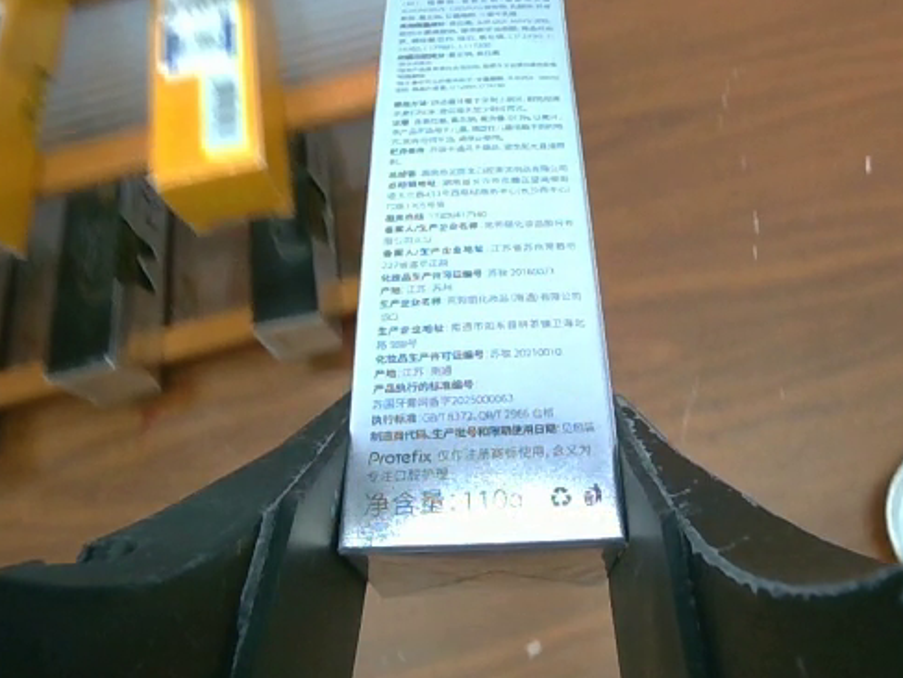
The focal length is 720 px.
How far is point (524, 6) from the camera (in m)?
0.169
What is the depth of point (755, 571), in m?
0.063
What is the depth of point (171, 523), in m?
0.082
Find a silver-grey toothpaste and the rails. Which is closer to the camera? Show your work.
Silver-grey toothpaste: at (472, 206), depth: about 13.9 cm
Rails: at (324, 108), depth: about 35.8 cm
Depths: 13.9 < 35.8
Closer: silver-grey toothpaste
